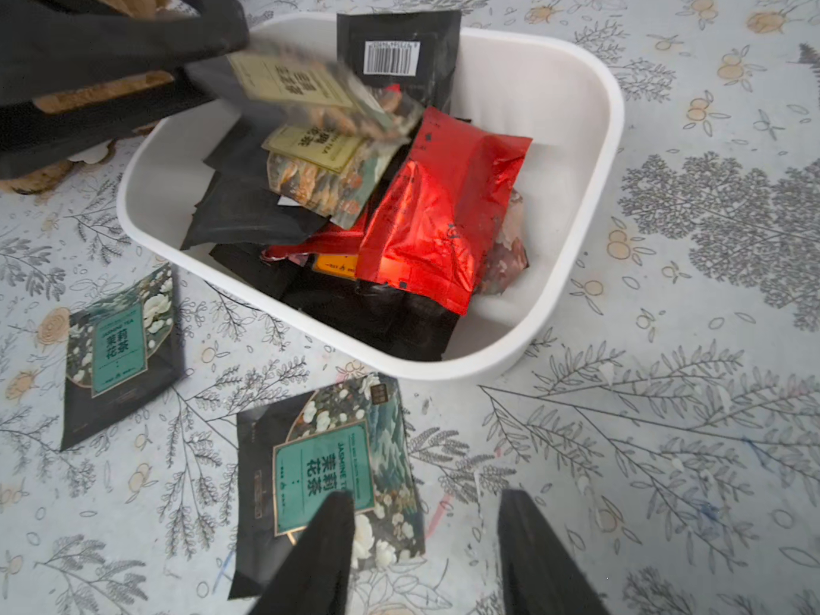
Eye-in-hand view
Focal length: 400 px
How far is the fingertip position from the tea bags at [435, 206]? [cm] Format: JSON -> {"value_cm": 10.7}
